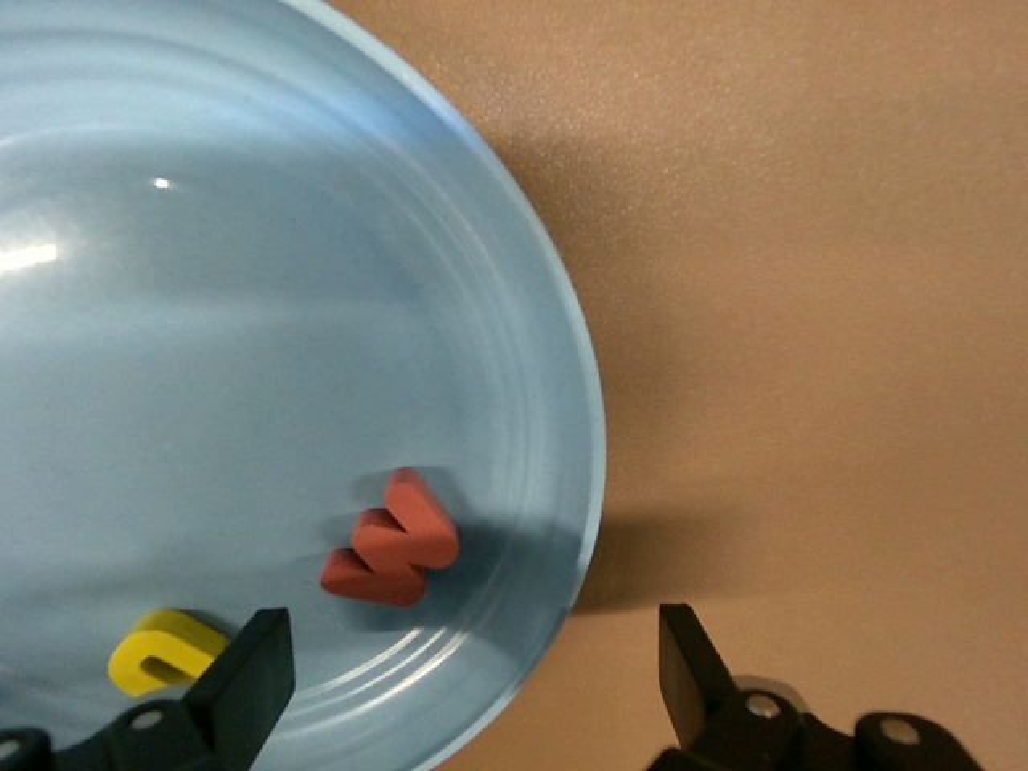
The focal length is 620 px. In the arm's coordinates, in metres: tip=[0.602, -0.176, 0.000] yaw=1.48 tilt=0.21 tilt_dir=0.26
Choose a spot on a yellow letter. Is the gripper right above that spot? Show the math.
Yellow letter: at (163, 649)
Going straight down, the gripper lands at: (477, 614)
Error right in the picture: about -0.078 m
Error up in the picture: about 0.000 m
Picture right, in the arm's axes = (cos(yaw), sin(yaw)) = (cos(1.48), sin(1.48)) = (0.091, 0.996)
Picture up, in the arm's axes = (-sin(yaw), cos(yaw)) = (-0.996, 0.091)
Move = error right * picture right + error up * picture up = -0.078 * (0.091, 0.996) + 0.000 * (-0.996, 0.091) = (-0.007, -0.078) m
Target = tip + move = (0.602, -0.176) + (-0.007, -0.078) = (0.595, -0.254) m
Length of the move = sqrt((-0.007)^2 + (-0.078)^2) = 0.078 m
Lined up (within 0.02 m)? 0.078 >= 0.02, so no
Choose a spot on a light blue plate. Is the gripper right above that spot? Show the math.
Light blue plate: at (241, 289)
Going straight down, the gripper lands at: (477, 614)
Error right in the picture: about -0.048 m
Error up in the picture: about 0.087 m
Picture right, in the arm's axes = (cos(yaw), sin(yaw)) = (cos(1.48), sin(1.48)) = (0.091, 0.996)
Picture up, in the arm's axes = (-sin(yaw), cos(yaw)) = (-0.996, 0.091)
Move = error right * picture right + error up * picture up = -0.048 * (0.091, 0.996) + 0.087 * (-0.996, 0.091) = (-0.091, -0.040) m
Target = tip + move = (0.602, -0.176) + (-0.091, -0.040) = (0.511, -0.216) m
Length of the move = sqrt((-0.091)^2 + (-0.040)^2) = 0.099 m
Lined up (within 0.02 m)? 0.099 >= 0.02, so no
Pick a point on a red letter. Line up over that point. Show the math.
Red letter: at (391, 562)
Going straight down, the gripper lands at: (477, 614)
Error right in the picture: about -0.020 m
Error up in the picture: about 0.021 m
Picture right, in the arm's axes = (cos(yaw), sin(yaw)) = (cos(1.48), sin(1.48)) = (0.091, 0.996)
Picture up, in the arm's axes = (-sin(yaw), cos(yaw)) = (-0.996, 0.091)
Move = error right * picture right + error up * picture up = -0.020 * (0.091, 0.996) + 0.021 * (-0.996, 0.091) = (-0.023, -0.018) m
Target = tip + move = (0.602, -0.176) + (-0.023, -0.018) = (0.579, -0.194) m
Length of the move = sqrt((-0.023)^2 + (-0.018)^2) = 0.029 m
Lined up before the move (within 0.02 m)? 0.029 >= 0.02, so no
